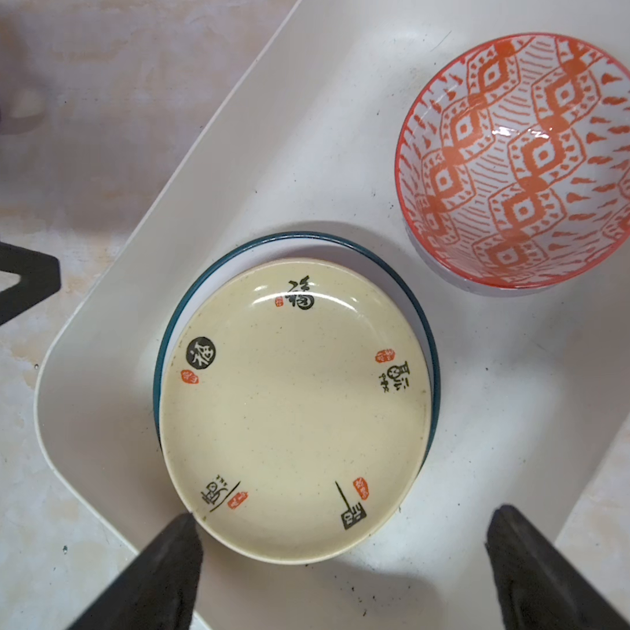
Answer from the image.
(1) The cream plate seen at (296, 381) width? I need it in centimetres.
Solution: 15 cm.
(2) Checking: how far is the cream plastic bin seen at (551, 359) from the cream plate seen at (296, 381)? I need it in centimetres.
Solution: 16 cm.
